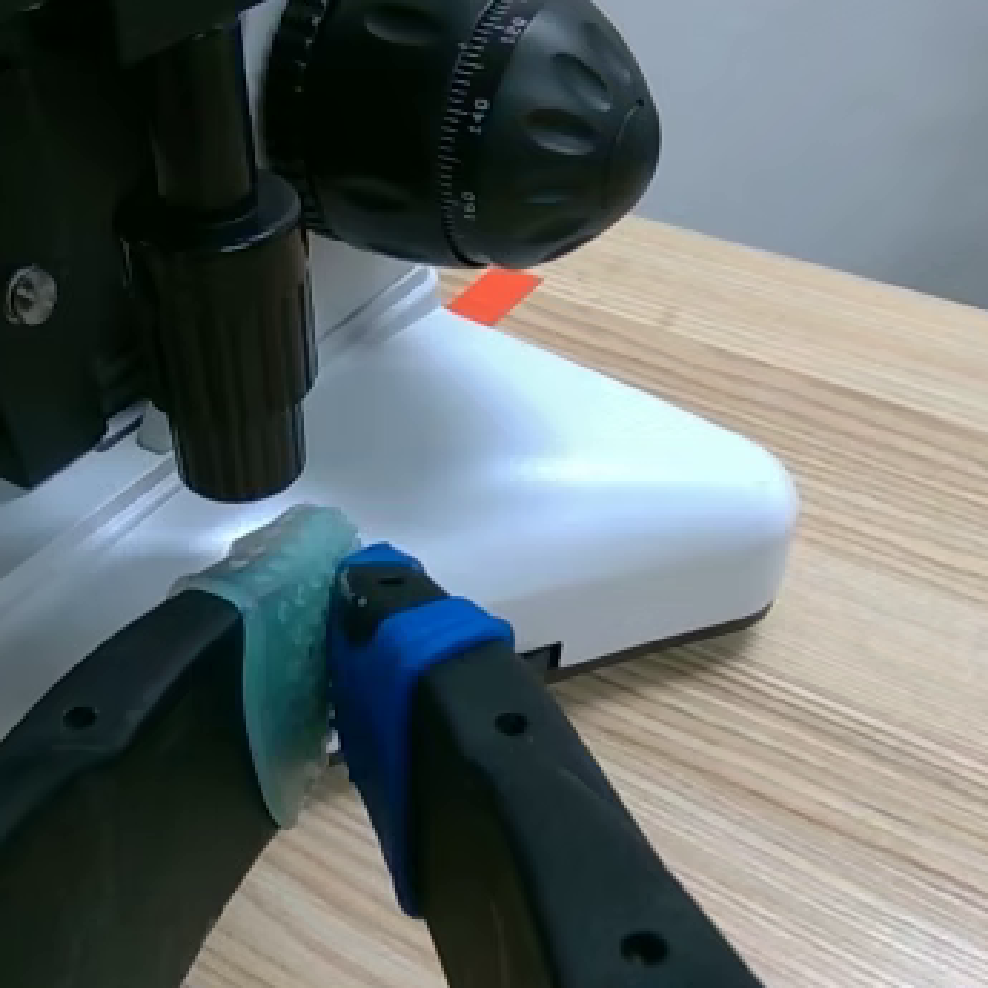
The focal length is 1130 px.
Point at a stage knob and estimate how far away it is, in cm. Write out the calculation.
Location: (459, 107)
Edges: (273, 62), (656, 158)
Size in pixels = √((656 - 273)² + (158 - 62)²) = 395 px
True size ≈ 6.7 cm
Distance from the camera = focal length × true size / size in pixels = 1130 × 6.7 / 395 = 19.2 cm
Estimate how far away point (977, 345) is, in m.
0.369
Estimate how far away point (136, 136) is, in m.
0.180
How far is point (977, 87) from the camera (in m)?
1.096
